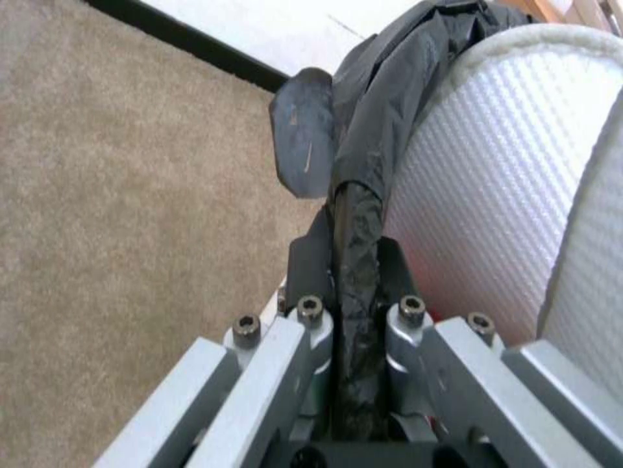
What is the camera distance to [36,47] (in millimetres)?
576

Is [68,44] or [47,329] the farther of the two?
[68,44]

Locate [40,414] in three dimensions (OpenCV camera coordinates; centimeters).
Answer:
(-33.5, 16.8, 38.7)

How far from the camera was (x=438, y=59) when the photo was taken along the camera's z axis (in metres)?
0.120

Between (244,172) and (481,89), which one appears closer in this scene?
(481,89)

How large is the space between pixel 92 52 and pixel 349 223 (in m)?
0.744

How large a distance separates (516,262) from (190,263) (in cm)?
50.7

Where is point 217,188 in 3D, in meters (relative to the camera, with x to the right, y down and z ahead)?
(-0.187, -0.069, 0.636)

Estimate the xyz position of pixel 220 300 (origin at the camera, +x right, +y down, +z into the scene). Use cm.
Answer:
(-15.6, 8.7, 54.8)

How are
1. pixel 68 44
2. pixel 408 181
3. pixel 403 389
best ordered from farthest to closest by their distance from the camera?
pixel 68 44, pixel 408 181, pixel 403 389

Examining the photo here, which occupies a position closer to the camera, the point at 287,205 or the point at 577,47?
the point at 577,47

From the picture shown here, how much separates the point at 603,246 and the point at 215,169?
0.626 metres

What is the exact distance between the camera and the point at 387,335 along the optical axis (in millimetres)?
89

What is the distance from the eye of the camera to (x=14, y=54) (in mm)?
552

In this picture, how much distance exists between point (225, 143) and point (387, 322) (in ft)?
2.160

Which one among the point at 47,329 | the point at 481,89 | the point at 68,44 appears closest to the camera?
the point at 481,89

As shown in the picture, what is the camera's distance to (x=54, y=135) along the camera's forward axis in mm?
527

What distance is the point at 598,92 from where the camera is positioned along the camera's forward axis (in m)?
0.108

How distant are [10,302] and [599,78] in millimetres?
597

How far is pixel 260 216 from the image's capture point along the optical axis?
65.7cm

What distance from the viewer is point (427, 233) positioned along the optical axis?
155 millimetres

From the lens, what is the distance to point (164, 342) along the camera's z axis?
481 millimetres

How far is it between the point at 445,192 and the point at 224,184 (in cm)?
56.0
